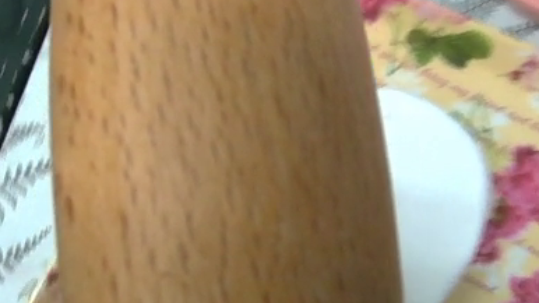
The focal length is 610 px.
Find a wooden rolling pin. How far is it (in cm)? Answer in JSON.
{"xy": [225, 224], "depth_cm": 6.3}
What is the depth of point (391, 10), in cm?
27.8
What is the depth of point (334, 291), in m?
0.064
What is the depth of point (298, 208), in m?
0.065
